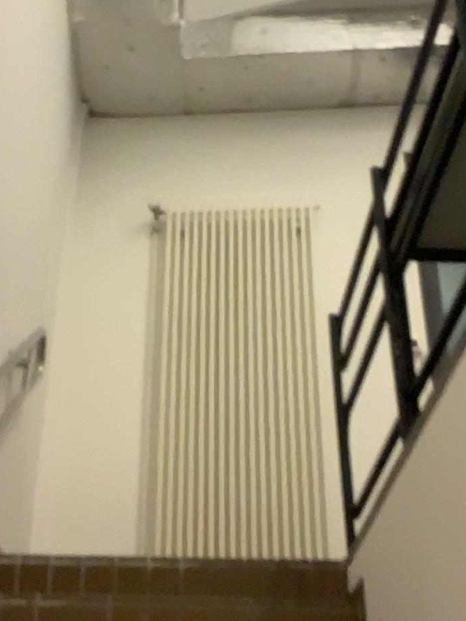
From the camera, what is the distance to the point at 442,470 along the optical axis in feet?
8.05

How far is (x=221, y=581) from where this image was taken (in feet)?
12.0

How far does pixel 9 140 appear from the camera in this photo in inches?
143

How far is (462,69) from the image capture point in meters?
2.55

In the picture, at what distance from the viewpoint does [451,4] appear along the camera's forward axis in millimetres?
2494

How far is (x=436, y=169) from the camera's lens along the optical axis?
2759 millimetres

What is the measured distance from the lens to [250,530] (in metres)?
4.74
